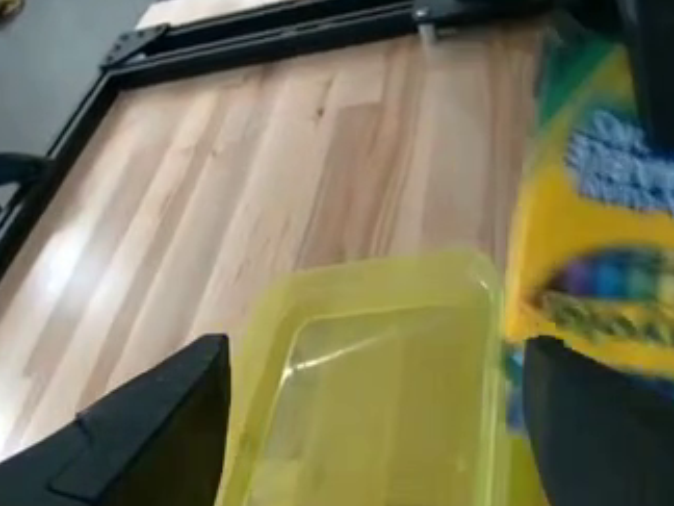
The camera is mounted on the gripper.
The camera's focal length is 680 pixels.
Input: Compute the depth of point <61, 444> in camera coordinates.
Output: 6.8 centimeters.
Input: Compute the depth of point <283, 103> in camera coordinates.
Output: 55.0 centimeters.
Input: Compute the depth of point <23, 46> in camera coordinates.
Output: 340.4 centimeters.
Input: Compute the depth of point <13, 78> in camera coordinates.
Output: 317.2 centimeters.
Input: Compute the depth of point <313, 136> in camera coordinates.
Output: 50.4 centimeters.
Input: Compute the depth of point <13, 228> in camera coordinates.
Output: 52.3 centimeters.
